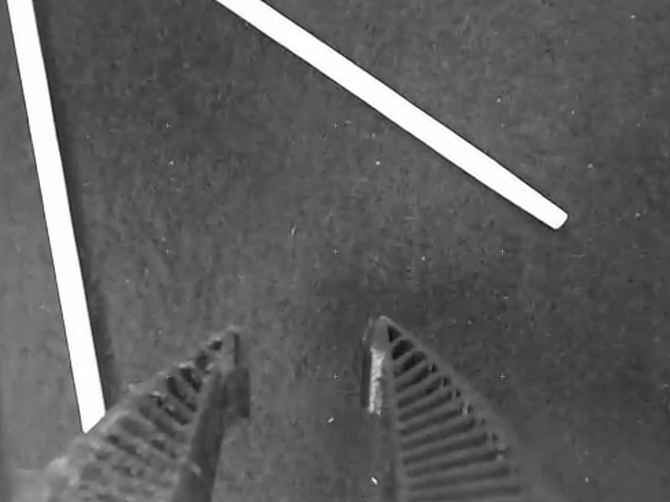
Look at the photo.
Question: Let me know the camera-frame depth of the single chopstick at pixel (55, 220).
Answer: Approximately 15.6 cm.

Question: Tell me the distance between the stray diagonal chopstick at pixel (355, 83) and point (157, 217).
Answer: Approximately 6.2 cm.

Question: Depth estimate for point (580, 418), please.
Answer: Approximately 16.2 cm.

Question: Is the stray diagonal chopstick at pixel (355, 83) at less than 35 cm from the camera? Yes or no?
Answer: Yes.

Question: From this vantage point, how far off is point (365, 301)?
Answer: Approximately 16.0 cm.

